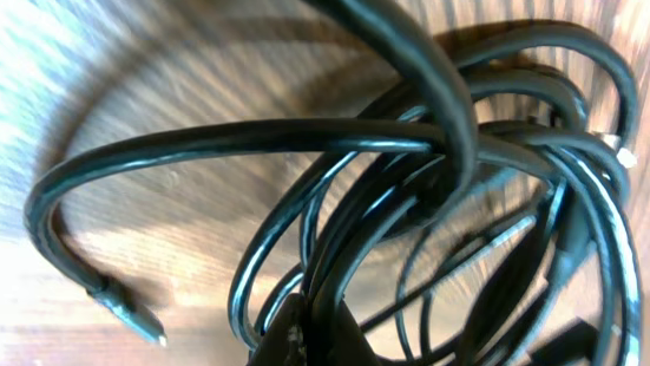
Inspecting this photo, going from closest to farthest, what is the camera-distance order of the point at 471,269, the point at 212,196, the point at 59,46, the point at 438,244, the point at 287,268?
1. the point at 59,46
2. the point at 212,196
3. the point at 287,268
4. the point at 438,244
5. the point at 471,269

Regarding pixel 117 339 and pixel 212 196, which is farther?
pixel 117 339

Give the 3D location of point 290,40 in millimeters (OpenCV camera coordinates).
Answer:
(-6, -26, 70)

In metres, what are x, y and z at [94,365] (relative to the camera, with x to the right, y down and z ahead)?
(-0.106, 0.084, 0.174)

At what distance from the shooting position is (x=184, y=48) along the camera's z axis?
6.6 cm

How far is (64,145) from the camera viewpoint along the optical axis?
0.245ft

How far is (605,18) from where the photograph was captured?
0.090 meters

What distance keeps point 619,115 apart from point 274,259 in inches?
4.91

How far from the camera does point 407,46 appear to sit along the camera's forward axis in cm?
6.2

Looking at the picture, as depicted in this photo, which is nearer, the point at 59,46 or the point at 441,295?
the point at 59,46

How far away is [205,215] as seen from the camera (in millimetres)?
106

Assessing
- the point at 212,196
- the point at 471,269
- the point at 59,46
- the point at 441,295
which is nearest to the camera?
the point at 59,46

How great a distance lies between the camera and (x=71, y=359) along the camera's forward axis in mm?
160

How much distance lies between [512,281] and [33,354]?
0.602ft

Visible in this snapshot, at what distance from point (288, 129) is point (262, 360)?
38mm

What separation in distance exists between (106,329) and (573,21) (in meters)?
0.181

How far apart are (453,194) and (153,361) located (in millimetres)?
180

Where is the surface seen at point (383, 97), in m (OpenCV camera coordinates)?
(0.013, -0.019, 0.084)

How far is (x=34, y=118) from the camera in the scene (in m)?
0.068

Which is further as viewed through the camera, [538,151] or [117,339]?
[117,339]

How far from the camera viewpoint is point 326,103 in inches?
3.37

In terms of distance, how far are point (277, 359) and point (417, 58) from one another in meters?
0.054

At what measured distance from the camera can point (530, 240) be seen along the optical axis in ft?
0.440
